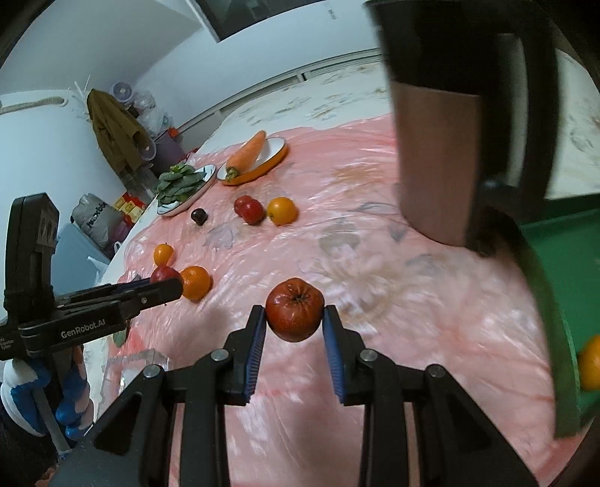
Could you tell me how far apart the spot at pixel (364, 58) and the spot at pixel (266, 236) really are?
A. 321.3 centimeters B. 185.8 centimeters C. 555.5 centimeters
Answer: B
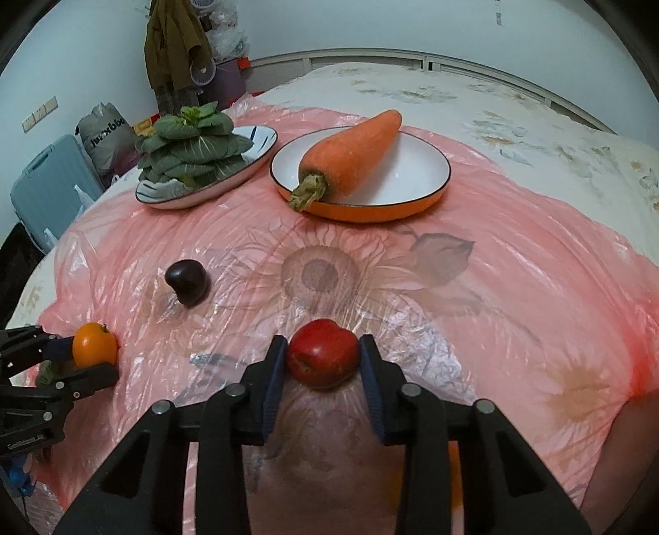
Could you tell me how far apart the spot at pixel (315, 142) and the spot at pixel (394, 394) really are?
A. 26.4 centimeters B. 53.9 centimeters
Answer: A
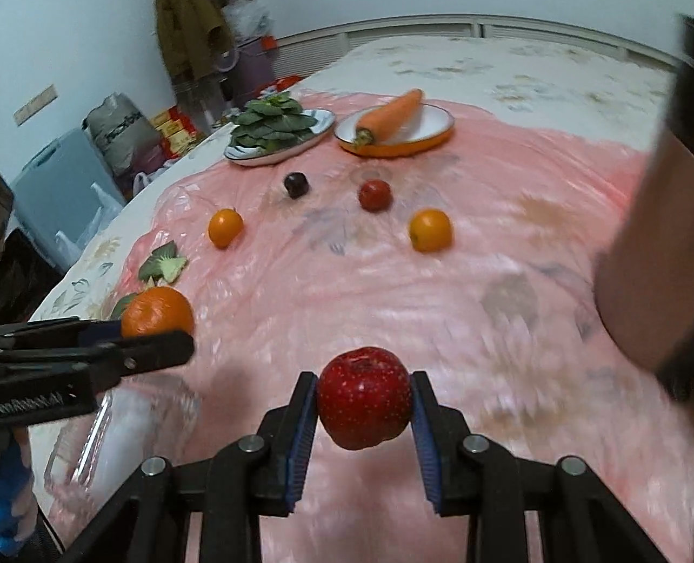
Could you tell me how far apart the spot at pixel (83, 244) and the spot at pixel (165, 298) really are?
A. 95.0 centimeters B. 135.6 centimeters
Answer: B
